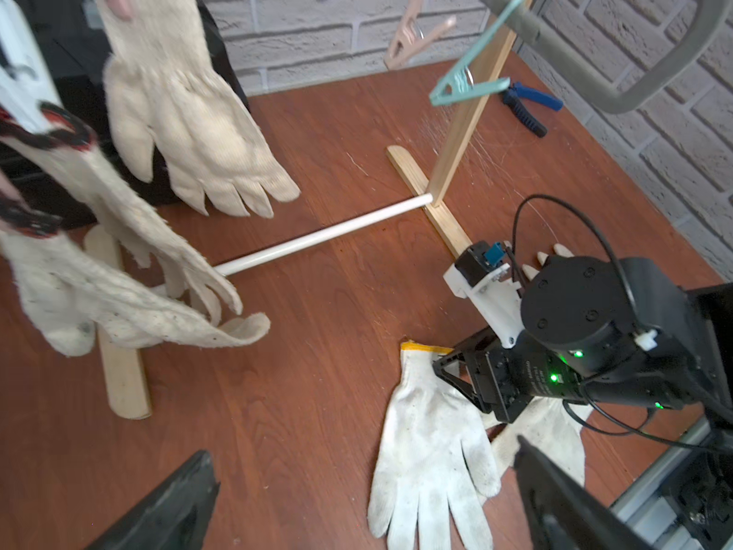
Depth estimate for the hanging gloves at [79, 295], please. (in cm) About 19.3 centimetres.
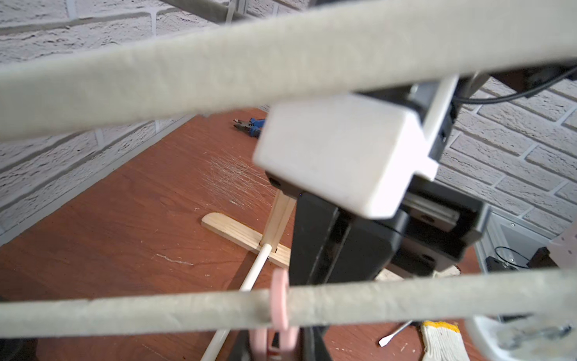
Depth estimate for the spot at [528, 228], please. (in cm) About 73.6 centimetres.
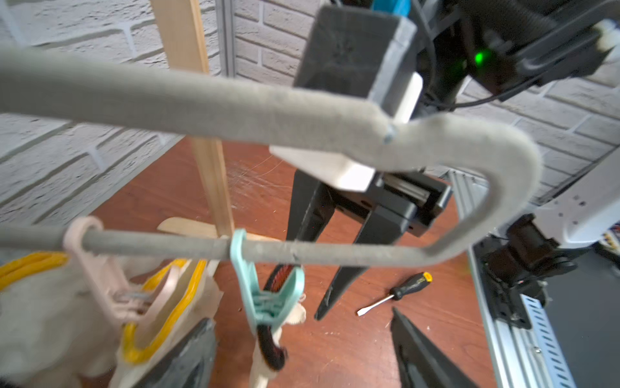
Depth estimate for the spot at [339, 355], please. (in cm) About 31.2 centimetres.
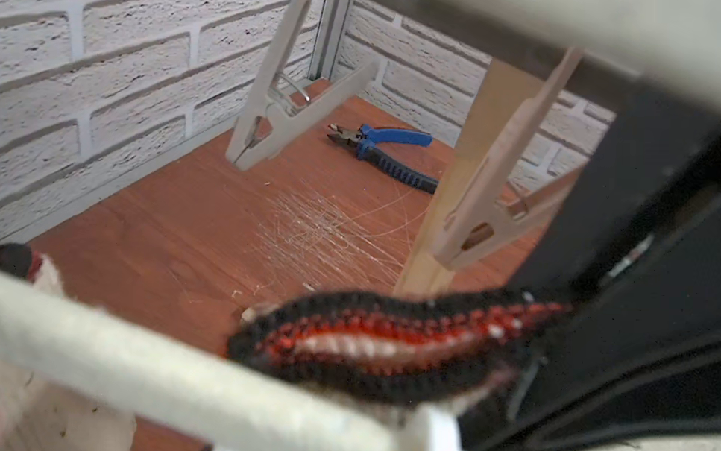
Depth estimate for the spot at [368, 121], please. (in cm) About 69.1 centimetres.
